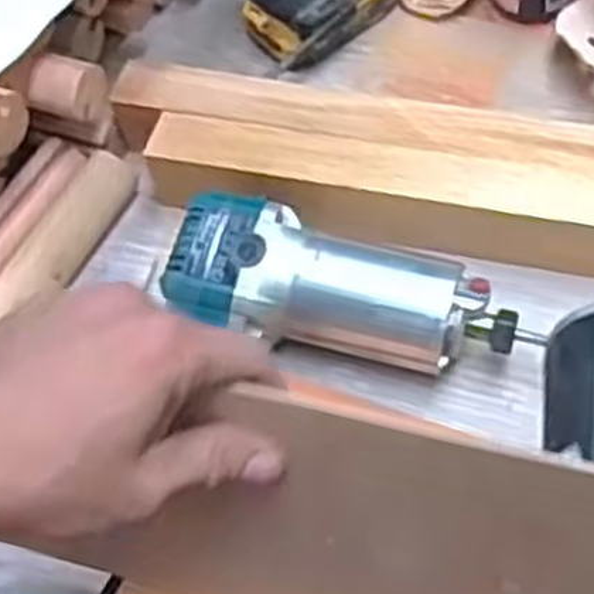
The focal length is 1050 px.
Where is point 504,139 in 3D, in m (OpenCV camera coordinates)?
(0.121, -0.092, 0.606)

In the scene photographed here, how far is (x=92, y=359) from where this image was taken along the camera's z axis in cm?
35.5

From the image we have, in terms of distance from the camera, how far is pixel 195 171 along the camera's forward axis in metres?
0.643

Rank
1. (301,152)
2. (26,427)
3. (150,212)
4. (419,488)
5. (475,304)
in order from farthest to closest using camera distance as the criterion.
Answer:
(150,212)
(301,152)
(475,304)
(419,488)
(26,427)

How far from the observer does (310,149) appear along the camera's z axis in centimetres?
63.5

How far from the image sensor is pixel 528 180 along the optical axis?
0.592m

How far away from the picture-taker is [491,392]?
1.965ft

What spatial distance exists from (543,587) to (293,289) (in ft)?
0.709

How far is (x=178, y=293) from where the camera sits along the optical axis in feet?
1.903

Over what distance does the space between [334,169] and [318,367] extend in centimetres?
11.7

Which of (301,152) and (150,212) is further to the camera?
(150,212)

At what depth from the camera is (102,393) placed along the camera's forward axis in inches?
13.90

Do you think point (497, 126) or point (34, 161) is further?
point (34, 161)

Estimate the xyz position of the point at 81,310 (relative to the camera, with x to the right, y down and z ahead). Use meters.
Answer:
(-0.073, 0.004, 0.369)

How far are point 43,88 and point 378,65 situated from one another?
8.99 inches

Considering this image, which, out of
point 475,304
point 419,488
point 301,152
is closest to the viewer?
point 419,488

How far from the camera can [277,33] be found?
705mm

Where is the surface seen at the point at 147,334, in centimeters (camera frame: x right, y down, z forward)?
(-5.1, 1.2, 36.9)

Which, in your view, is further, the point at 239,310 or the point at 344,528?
the point at 239,310

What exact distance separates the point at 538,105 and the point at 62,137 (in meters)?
0.310

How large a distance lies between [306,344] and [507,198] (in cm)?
14.1

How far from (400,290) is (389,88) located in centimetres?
20.2

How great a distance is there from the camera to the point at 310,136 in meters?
0.640
